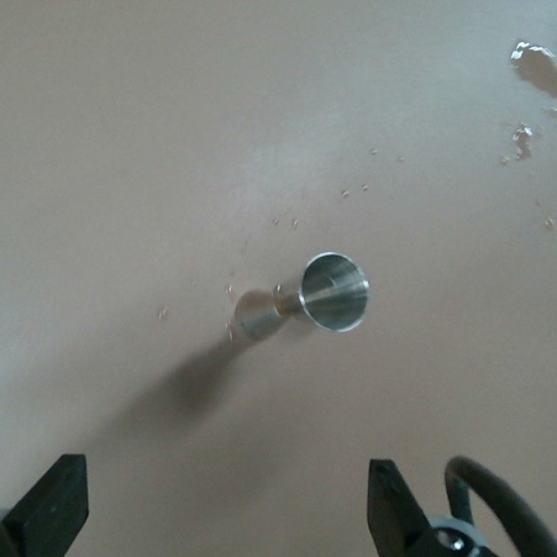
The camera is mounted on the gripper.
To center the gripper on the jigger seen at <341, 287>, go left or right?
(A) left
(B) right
(B) right
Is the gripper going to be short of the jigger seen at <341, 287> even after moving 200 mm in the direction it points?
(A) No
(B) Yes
(A) No
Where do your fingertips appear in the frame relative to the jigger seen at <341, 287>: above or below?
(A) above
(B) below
(B) below
